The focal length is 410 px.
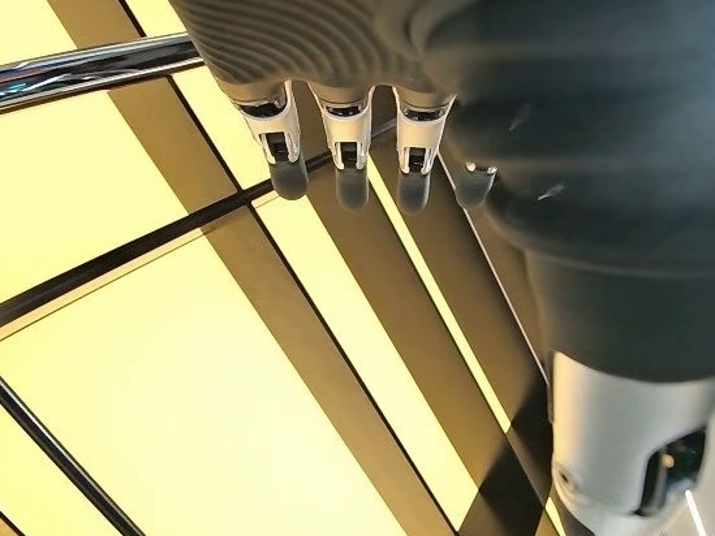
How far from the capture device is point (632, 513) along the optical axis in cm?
7.5

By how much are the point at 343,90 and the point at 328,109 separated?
0.105 ft

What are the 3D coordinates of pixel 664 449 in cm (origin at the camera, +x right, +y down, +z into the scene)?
(5.2, 3.1, 6.6)

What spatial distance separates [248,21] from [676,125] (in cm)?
6.4

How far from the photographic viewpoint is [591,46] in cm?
4.7

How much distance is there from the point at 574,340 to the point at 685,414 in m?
0.020

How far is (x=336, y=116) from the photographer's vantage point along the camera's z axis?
135 mm

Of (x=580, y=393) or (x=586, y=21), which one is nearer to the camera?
(x=586, y=21)

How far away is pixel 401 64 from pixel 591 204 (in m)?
0.041

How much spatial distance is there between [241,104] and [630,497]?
0.128 metres

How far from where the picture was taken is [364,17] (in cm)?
6.6

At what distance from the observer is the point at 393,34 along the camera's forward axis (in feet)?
0.221

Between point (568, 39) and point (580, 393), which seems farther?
point (580, 393)

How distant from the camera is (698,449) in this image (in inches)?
2.66

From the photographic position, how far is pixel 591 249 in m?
0.056

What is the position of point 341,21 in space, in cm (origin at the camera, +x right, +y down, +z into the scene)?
(-0.2, -3.9, 6.7)

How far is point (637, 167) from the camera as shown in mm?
50

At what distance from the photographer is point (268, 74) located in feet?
0.277

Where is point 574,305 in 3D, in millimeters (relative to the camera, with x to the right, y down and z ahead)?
(33, 6, 61)
